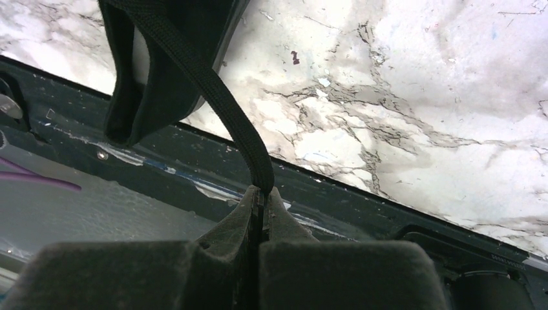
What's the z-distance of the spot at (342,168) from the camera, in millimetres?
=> 244 mm
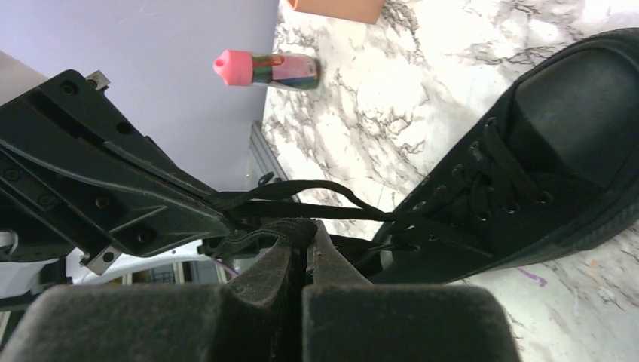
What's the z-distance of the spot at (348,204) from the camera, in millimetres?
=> 399 mm
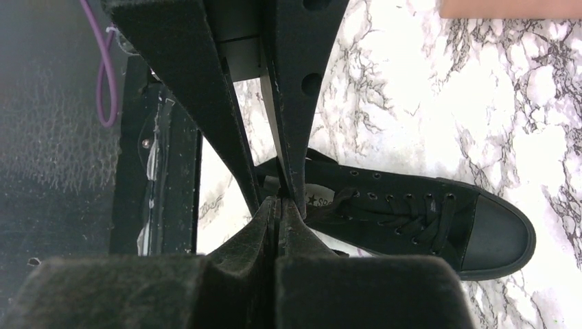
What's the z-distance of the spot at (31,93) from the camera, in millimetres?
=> 485 mm
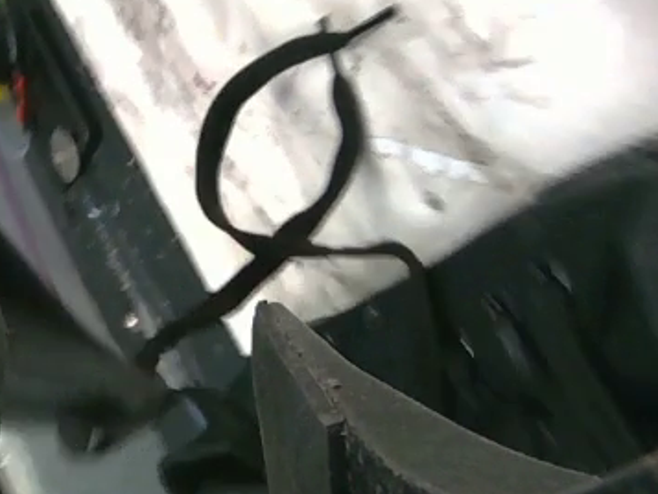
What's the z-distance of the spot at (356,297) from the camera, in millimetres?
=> 297 mm
